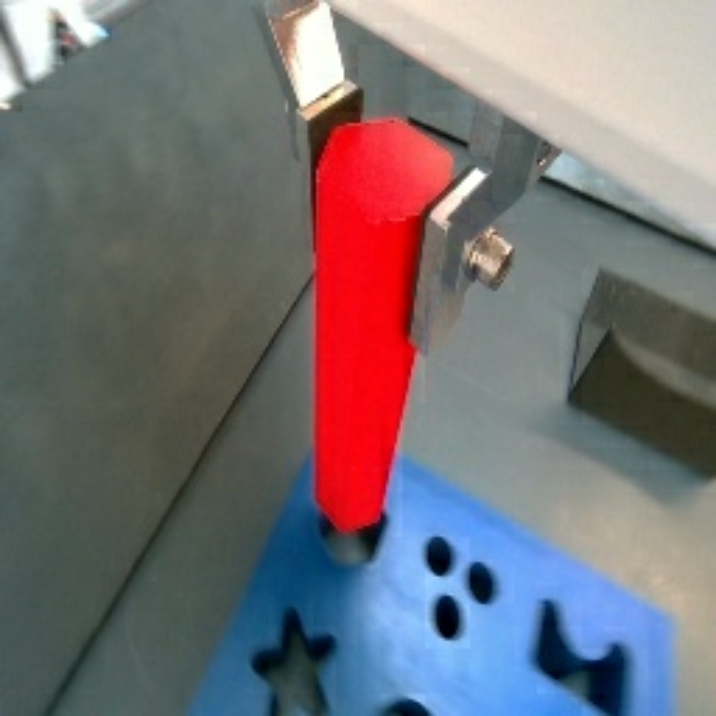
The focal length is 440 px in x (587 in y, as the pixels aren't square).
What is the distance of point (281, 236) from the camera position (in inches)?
15.80

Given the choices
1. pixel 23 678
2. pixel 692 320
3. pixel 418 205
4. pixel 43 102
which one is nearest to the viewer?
pixel 418 205

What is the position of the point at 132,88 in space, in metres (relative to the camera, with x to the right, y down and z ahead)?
(-0.156, -0.148, 0.313)

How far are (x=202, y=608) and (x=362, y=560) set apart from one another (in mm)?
108

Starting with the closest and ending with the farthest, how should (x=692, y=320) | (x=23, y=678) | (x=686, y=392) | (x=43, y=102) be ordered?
(x=23, y=678)
(x=43, y=102)
(x=686, y=392)
(x=692, y=320)

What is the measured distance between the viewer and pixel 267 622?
0.788 feet

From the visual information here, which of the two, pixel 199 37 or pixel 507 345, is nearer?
pixel 199 37

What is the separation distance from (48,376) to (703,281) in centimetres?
59.4

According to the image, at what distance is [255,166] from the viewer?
38.6 centimetres

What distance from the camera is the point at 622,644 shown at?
0.243 meters

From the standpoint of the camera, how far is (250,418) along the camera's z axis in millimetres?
355

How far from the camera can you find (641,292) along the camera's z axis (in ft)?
1.298

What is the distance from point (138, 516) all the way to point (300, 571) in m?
0.122

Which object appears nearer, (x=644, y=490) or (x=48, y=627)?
(x=48, y=627)

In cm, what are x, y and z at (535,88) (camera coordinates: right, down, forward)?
(2.9, -3.2, 6.7)

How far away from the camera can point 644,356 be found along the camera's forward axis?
0.398m

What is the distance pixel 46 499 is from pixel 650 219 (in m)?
0.597

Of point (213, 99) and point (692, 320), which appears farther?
point (692, 320)

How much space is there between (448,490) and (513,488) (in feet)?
0.281

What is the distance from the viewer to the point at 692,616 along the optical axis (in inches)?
11.82

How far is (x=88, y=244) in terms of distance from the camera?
0.932 feet

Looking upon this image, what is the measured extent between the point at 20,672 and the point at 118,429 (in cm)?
11.2

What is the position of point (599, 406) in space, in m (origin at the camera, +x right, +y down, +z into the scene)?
(0.208, 0.029, 0.362)
